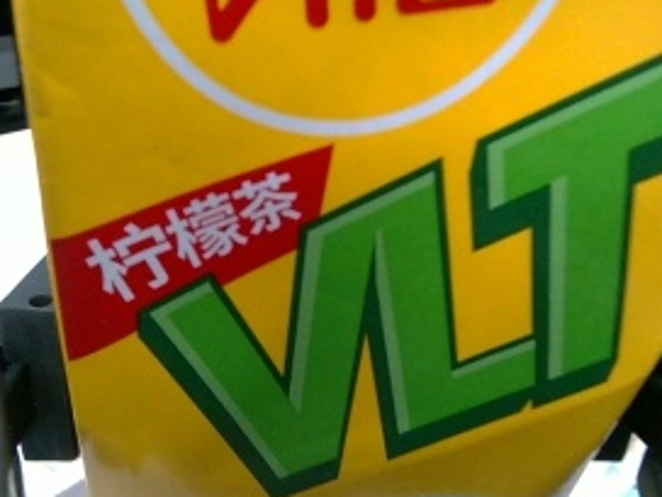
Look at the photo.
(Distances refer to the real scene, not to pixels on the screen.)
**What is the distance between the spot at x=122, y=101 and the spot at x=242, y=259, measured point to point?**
Looks like 1.9 centimetres.

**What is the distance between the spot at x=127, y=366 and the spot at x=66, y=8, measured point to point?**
Looks like 3.8 centimetres.

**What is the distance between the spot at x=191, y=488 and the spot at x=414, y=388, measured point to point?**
Looks like 3.4 centimetres.

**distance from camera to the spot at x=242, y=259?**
Maybe 5.3 centimetres.

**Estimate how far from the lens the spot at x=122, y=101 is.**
Around 4.3 centimetres.

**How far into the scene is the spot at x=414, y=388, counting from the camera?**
Estimated at 6.5 centimetres.

